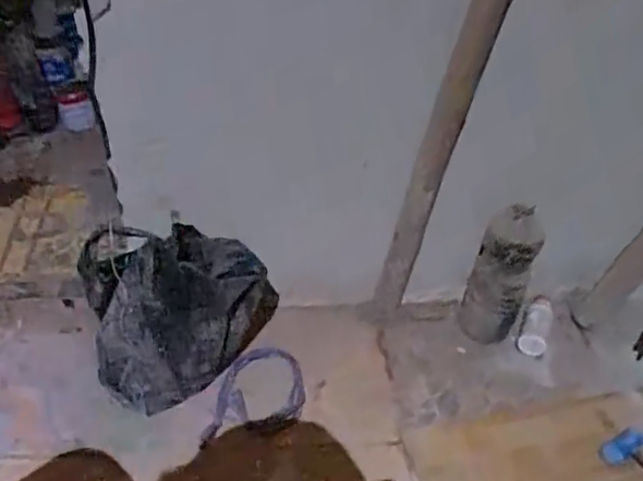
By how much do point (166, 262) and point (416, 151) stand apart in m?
0.427

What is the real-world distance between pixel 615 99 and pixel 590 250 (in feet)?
0.923

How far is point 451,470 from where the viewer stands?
1104 mm

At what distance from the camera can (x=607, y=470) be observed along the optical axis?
1119mm

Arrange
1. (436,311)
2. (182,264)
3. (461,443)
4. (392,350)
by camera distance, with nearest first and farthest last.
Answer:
(182,264), (461,443), (392,350), (436,311)

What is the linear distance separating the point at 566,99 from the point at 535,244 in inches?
9.40

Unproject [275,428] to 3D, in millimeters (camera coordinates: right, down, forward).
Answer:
(-81, 328, 1138)

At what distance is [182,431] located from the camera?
1.125 meters

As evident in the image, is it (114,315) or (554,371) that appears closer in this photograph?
(114,315)

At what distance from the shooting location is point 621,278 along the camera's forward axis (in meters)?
1.293

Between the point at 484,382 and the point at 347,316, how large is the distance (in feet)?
0.917

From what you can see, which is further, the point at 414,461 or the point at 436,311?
the point at 436,311

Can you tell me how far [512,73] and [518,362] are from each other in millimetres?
533

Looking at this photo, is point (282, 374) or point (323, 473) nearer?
point (323, 473)

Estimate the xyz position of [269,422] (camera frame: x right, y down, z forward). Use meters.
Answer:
(-0.091, 0.320, 1.144)

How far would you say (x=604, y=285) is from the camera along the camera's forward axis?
4.261 feet

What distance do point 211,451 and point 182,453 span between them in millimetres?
51

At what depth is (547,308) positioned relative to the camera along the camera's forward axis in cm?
133.2

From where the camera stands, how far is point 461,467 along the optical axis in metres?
1.109

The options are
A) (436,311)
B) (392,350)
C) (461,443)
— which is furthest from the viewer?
(436,311)

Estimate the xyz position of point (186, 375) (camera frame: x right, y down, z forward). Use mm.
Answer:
(-240, 242, 1158)

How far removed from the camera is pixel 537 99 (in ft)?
3.677

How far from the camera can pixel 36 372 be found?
48.21 inches
